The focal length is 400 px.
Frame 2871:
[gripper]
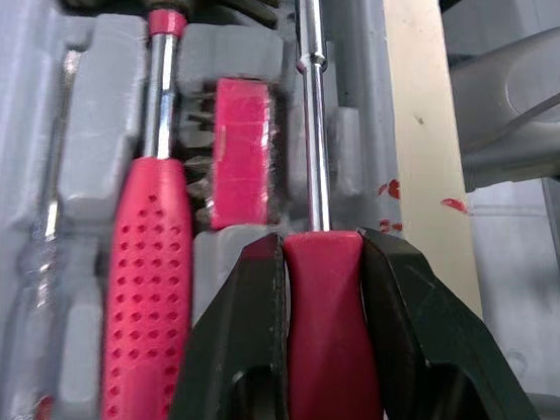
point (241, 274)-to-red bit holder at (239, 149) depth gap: 40 millimetres.
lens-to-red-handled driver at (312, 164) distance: 108 millimetres.
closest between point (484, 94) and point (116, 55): Point (116, 55).
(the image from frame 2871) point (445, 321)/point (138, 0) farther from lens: Point (138, 0).
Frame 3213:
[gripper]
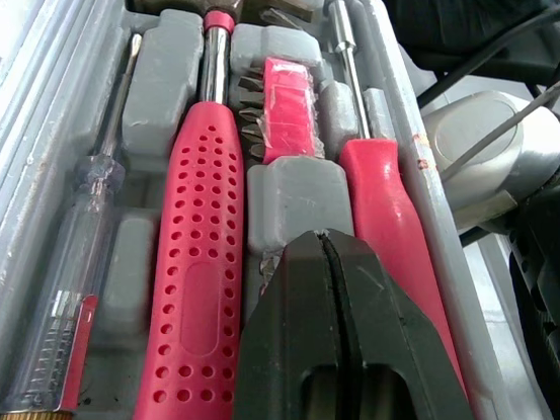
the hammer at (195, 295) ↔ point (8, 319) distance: 38 millimetres.
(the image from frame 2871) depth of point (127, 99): 119 millimetres.
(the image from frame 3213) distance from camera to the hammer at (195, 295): 91 millimetres.
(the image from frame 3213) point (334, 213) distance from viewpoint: 111 millimetres.
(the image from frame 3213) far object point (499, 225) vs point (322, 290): Point (499, 225).
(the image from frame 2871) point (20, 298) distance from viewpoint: 106 millimetres.
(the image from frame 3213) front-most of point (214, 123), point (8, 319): Point (8, 319).
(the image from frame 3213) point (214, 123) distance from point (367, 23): 95 millimetres.
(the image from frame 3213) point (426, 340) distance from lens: 63 millimetres.
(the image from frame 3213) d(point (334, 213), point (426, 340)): 52 millimetres.
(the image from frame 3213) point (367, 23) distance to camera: 169 millimetres.
